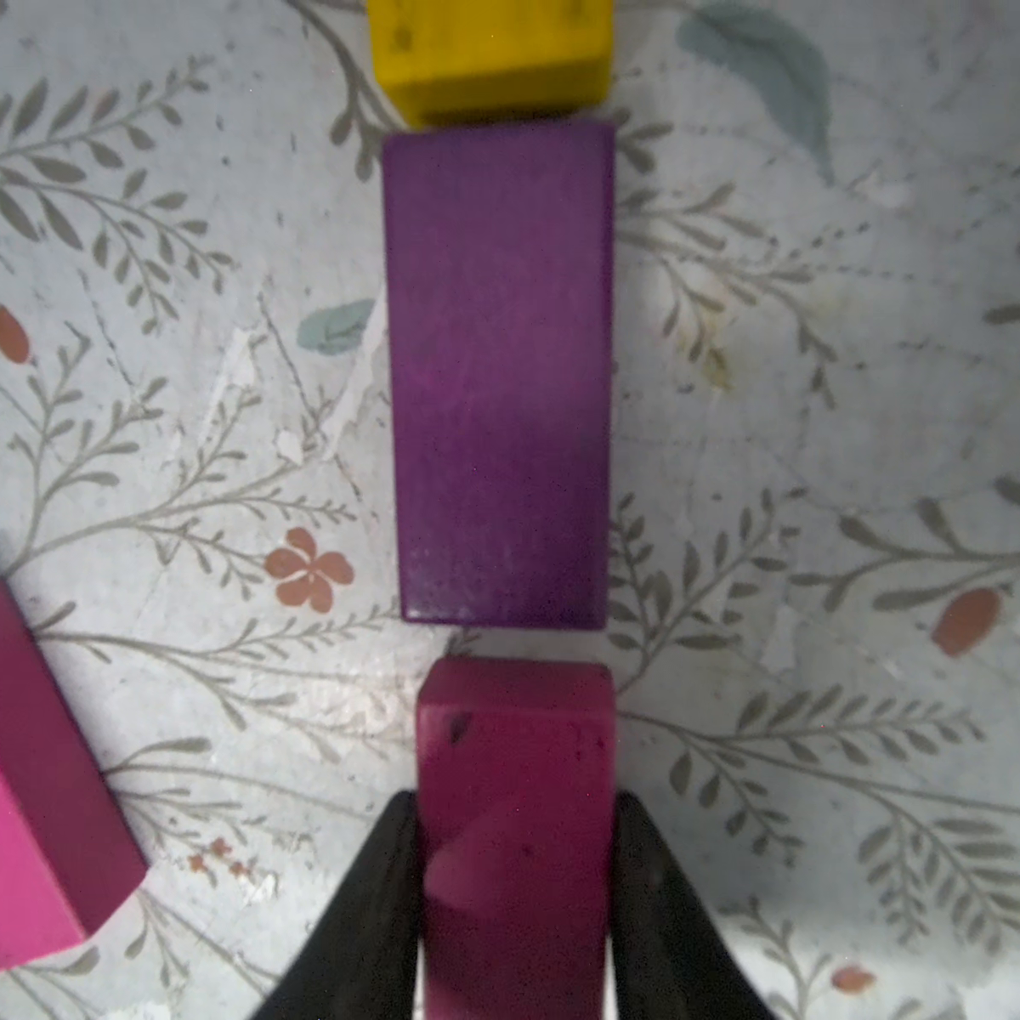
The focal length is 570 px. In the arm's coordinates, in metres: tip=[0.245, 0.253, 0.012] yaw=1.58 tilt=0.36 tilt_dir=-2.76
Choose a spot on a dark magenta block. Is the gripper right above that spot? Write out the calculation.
Dark magenta block: pixel (516, 751)
Where the gripper would land: (524, 826)
Error right in the image ≈ 0.000 m
Error up in the image ≈ 0.020 m
Image right, in the arm's axes = (cos(yaw), sin(yaw)) = (cos(1.58), sin(1.58)) = (-0.009, 1.000)
Image up, in the arm's axes = (-sin(yaw), cos(yaw)) = (-1.000, -0.009)
Move = error right * image right + error up * image up = 0.000 * (-0.009, 1.000) + 0.020 * (-1.000, -0.009) = (-0.020, 0.000) m
Target = tip + move = (0.245, 0.253) + (-0.020, 0.000) = (0.225, 0.253) m
Length of the move = sqrt((-0.020)^2 + 0.000^2) = 0.02000 m
Lined up (within 0.02 m)? 0.02000 >= 0.02, so no
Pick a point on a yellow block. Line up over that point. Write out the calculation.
Yellow block: pixel (494, 53)
Where the gripper would land: (524, 826)
Error right in the image ≈ -0.002 m
Error up in the image ≈ 0.102 m
Image right, in the arm's axes = (cos(yaw), sin(yaw)) = (cos(1.58), sin(1.58)) = (-0.009, 1.000)
Image up, in the arm's axes = (-sin(yaw), cos(yaw)) = (-1.000, -0.009)
Move = error right * image right + error up * image up = -0.002 * (-0.009, 1.000) + 0.102 * (-1.000, -0.009) = (-0.102, -0.003) m
Target = tip + move = (0.245, 0.253) + (-0.102, -0.003) = (0.143, 0.250) m
Length of the move = sqrt((-0.102)^2 + (-0.003)^2) = 0.102 m
Already lined up (within 0.02 m)? 0.102 >= 0.02, so no
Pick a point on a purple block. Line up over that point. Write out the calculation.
Purple block: pixel (497, 372)
Where the gripper would land: (524, 826)
Error right in the image ≈ -0.002 m
Error up in the image ≈ 0.068 m
Image right, in the arm's axes = (cos(yaw), sin(yaw)) = (cos(1.58), sin(1.58)) = (-0.009, 1.000)
Image up, in the arm's axes = (-sin(yaw), cos(yaw)) = (-1.000, -0.009)
Move = error right * image right + error up * image up = -0.002 * (-0.009, 1.000) + 0.068 * (-1.000, -0.009) = (-0.068, -0.003) m
Target = tip + move = (0.245, 0.253) + (-0.068, -0.003) = (0.177, 0.250) m
Length of the move = sqrt((-0.068)^2 + (-0.003)^2) = 0.068 m
Already lined up (within 0.02 m)? 0.068 >= 0.02, so no
